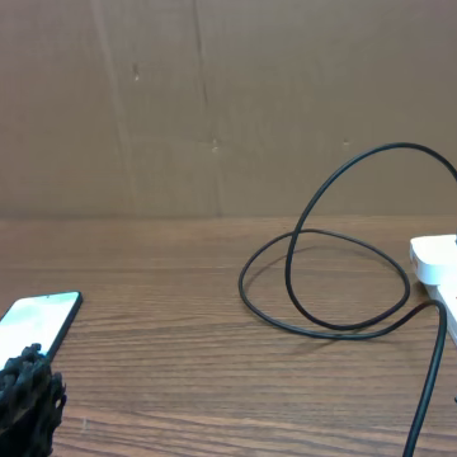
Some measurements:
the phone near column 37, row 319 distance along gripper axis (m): 0.273
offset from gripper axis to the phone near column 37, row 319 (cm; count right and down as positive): [-24.3, 19.3]
